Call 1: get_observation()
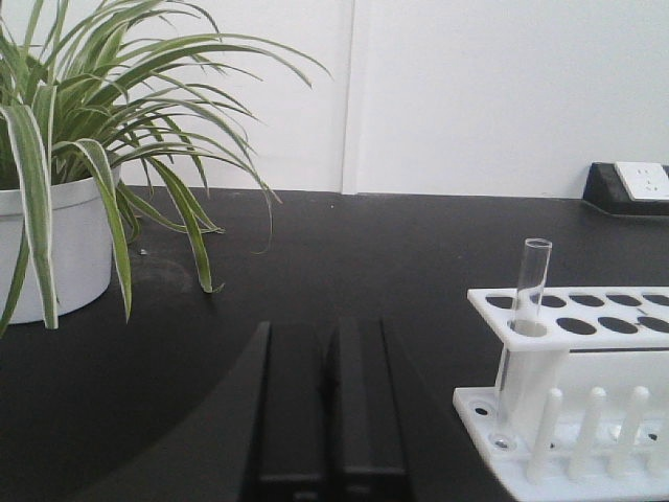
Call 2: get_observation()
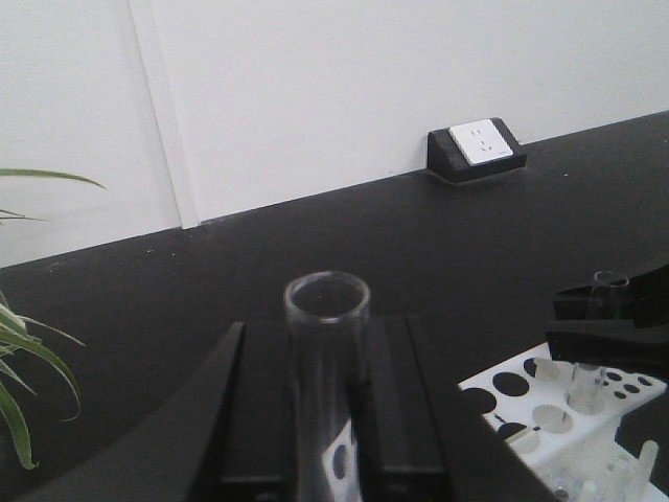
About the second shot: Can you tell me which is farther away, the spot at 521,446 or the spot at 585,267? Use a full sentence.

Seen from the camera, of the spot at 521,446 and the spot at 585,267 the further one is the spot at 585,267.

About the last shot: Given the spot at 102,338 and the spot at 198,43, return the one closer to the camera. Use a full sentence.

In the depth comparison of the spot at 102,338 and the spot at 198,43, the closer one is the spot at 102,338.

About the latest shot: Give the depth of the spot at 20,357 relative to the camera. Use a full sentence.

The distance from the camera to the spot at 20,357 comes out to 55.0 centimeters.

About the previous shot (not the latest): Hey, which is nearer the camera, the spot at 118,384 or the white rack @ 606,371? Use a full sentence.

The spot at 118,384 and the white rack @ 606,371 differ in depth, and the closer of them is the white rack @ 606,371.

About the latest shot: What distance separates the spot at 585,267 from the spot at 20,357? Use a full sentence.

Going straight from the spot at 585,267 to the spot at 20,357 covers 64.3 centimeters.

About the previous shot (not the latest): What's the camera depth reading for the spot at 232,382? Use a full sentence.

Looking through the camera, the spot at 232,382 is about 9.0 centimeters away.

